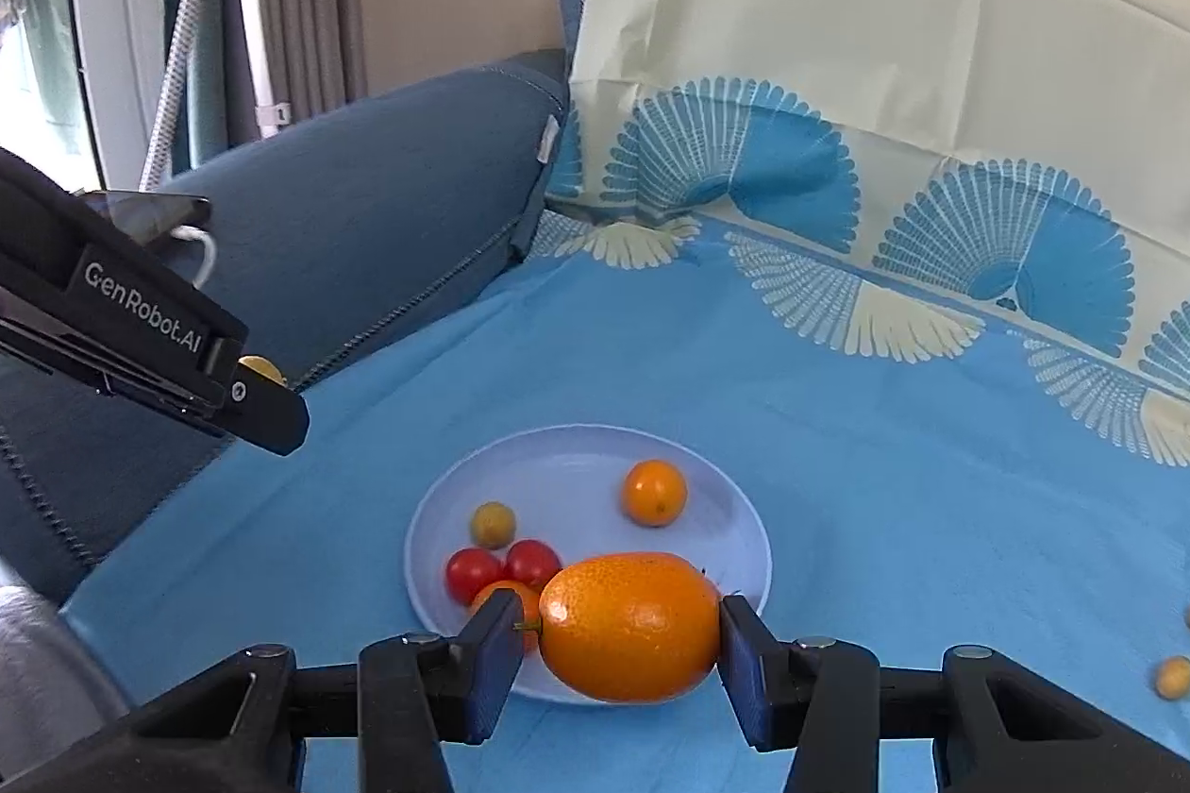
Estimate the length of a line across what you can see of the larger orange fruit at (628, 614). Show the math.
True size ≈ 2.8 cm
Edges: (628, 553), (628, 703)
Apparent size = 703 - 553 = 150 px
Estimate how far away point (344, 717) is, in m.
0.086
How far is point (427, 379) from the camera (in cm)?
49.2
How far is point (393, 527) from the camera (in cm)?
39.1
